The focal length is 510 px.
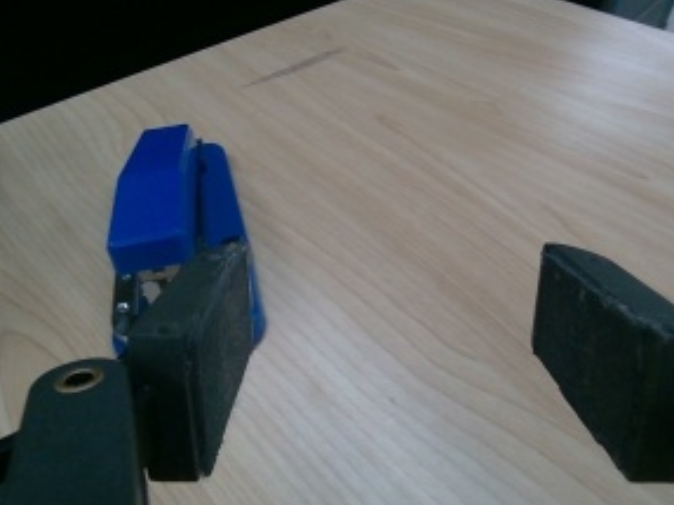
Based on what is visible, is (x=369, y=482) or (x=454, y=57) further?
(x=454, y=57)

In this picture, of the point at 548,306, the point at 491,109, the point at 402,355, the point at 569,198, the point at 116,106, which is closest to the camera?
the point at 548,306

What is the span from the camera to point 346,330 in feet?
0.671

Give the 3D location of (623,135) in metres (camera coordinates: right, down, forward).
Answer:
(0.166, -0.068, 0.290)

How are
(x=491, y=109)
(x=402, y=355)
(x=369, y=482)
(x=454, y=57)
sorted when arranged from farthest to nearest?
1. (x=454, y=57)
2. (x=491, y=109)
3. (x=402, y=355)
4. (x=369, y=482)

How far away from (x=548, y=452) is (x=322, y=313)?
0.097 metres

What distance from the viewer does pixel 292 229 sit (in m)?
0.247

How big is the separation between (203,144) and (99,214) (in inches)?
2.49

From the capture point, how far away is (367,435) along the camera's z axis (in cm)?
17.4

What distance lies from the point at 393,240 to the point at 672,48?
11.40 inches

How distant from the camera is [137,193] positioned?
0.584 ft

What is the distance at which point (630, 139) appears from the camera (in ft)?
0.938

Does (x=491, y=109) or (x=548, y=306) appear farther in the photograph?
(x=491, y=109)

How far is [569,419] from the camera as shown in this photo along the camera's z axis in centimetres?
17.4

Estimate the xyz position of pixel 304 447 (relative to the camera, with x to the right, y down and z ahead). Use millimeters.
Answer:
(-11, 66, 172)

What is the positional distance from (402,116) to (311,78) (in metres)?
0.078

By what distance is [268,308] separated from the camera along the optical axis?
0.702ft

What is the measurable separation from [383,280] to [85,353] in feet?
0.406

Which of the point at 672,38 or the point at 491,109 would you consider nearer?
the point at 491,109

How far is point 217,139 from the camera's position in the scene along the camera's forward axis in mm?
304

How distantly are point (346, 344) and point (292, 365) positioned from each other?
0.074 ft

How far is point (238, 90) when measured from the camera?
344mm

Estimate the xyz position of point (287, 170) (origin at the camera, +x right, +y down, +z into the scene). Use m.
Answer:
(-0.027, -0.045, 0.280)
